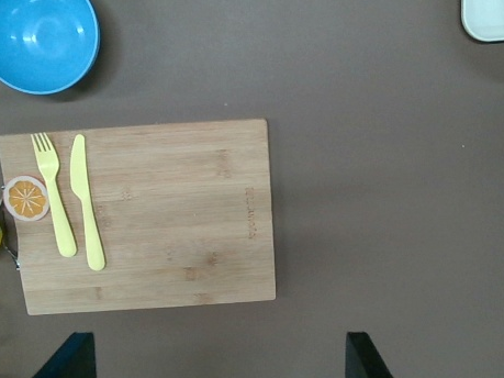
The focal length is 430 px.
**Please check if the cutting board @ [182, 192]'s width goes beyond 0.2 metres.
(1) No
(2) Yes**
2

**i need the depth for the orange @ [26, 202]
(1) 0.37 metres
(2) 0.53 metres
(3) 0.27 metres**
2

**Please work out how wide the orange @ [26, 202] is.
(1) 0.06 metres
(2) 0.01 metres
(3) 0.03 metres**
1

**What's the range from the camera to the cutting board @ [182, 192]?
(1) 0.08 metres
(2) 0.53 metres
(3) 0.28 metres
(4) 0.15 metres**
2

